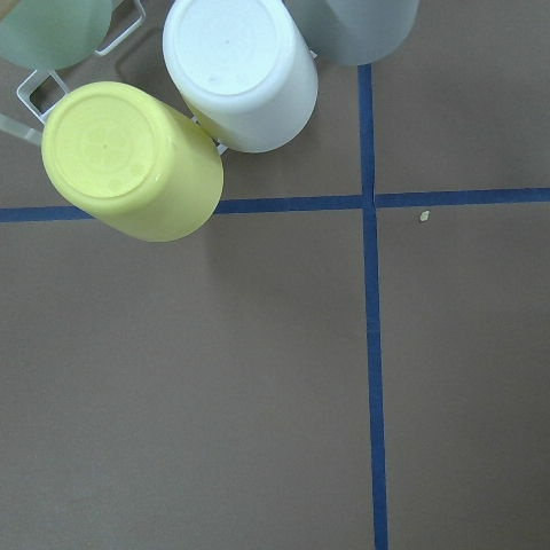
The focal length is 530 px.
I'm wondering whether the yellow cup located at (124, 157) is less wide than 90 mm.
Yes.
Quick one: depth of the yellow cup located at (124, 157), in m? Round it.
It's about 0.23 m away.
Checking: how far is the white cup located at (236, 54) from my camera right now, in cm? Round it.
Somewhere near 23 cm.
